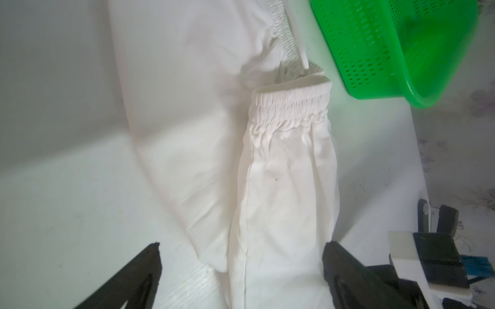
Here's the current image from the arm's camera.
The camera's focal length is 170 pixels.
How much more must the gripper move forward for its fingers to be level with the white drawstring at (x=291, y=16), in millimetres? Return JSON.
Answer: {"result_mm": 253}
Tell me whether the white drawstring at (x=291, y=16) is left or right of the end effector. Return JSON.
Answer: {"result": "right"}
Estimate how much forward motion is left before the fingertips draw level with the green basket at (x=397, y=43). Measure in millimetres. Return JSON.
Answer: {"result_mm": 180}
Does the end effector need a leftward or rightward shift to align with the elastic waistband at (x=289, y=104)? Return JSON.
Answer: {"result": "right"}
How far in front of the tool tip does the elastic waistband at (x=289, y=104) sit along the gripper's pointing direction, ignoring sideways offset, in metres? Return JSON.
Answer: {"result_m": 0.115}
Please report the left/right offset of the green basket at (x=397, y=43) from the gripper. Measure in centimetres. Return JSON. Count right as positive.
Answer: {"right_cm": 18.5}
